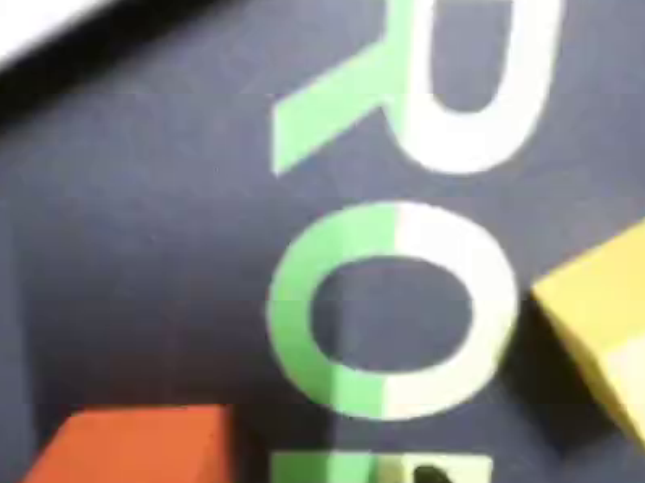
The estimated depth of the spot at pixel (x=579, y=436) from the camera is 11cm.
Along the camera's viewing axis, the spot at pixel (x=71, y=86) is 9cm out.
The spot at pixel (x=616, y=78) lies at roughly 9cm from the camera.
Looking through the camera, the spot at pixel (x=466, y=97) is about 9cm away.
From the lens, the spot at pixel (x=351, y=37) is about 9cm away.
